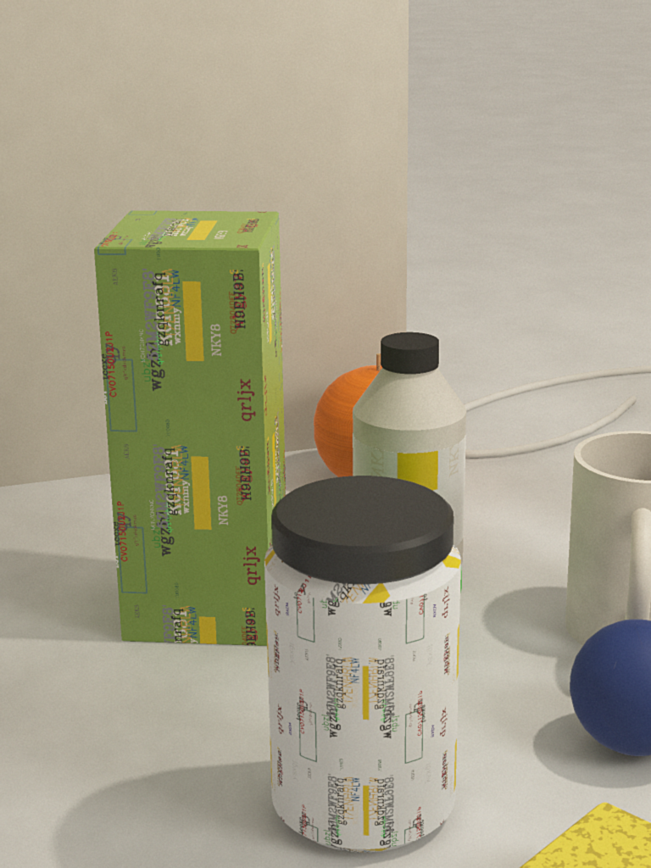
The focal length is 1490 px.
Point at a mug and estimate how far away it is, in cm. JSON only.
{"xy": [609, 533], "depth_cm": 68.7}
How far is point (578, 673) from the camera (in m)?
0.62
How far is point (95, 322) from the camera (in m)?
0.89
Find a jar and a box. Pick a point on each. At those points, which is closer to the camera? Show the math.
Jar: pixel (363, 661), depth ≈ 53.4 cm
Box: pixel (192, 419), depth ≈ 68.1 cm
Comparison: 53.4 < 68.1
Answer: jar
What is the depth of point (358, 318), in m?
0.94
